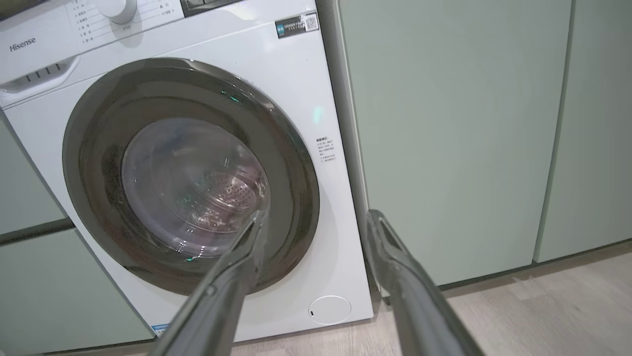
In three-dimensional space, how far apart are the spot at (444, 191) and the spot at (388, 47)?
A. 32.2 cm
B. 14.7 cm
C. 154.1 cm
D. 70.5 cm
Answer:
A
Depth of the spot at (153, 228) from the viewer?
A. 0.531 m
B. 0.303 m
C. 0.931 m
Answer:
A
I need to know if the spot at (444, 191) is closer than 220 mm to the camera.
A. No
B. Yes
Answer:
A
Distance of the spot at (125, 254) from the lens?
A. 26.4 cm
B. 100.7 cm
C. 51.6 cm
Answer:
C
